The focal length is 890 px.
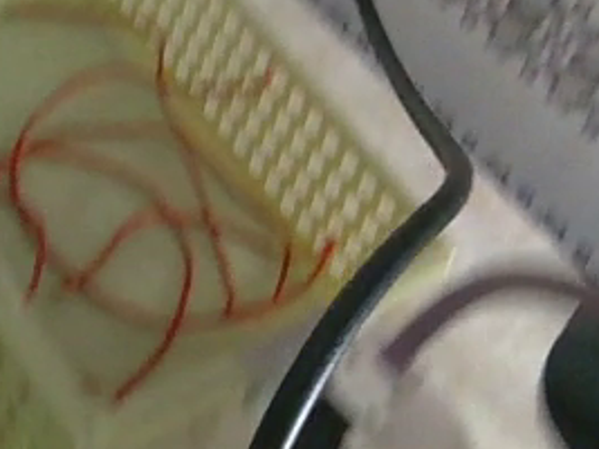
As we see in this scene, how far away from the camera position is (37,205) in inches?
16.87

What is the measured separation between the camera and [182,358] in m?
0.413

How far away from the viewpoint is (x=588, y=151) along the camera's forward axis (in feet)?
2.142

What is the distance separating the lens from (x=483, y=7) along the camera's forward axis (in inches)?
26.06

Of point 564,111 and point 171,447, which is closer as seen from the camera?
point 171,447

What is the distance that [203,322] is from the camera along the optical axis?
430mm

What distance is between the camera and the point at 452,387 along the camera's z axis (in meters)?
0.484

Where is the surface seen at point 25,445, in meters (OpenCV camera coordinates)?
(-0.096, 0.078, 0.301)

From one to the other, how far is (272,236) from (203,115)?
8.3cm

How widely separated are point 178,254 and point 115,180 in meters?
0.054

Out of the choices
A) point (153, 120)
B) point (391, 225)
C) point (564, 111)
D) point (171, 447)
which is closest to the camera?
point (171, 447)

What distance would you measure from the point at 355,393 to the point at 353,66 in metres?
0.441

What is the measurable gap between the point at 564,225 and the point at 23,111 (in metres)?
0.415

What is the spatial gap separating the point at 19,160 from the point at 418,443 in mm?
278

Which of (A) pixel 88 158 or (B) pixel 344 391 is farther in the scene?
(A) pixel 88 158

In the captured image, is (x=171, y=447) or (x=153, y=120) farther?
(x=153, y=120)

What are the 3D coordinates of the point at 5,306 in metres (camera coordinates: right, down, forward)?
(-0.101, 0.028, 0.294)

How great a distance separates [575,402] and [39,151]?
1.114 feet

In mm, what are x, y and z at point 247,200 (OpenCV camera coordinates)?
(-29, -13, 495)

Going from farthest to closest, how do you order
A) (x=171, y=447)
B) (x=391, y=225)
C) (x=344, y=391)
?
(x=391, y=225) → (x=171, y=447) → (x=344, y=391)

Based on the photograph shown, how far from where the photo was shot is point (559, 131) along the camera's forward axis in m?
0.661

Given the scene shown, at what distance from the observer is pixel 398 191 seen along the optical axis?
17.00 inches

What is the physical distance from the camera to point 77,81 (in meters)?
0.497
